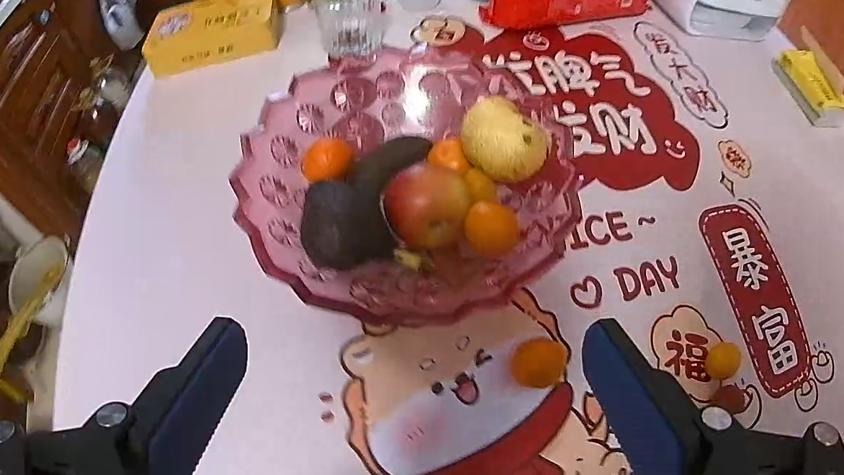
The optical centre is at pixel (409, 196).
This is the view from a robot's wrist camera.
Where in 3D space is the yellow pear, relative to the camera? Use the camera axes x right, y up, z backward and give the answer in inches.

(2.7, 1.8, -12.7)

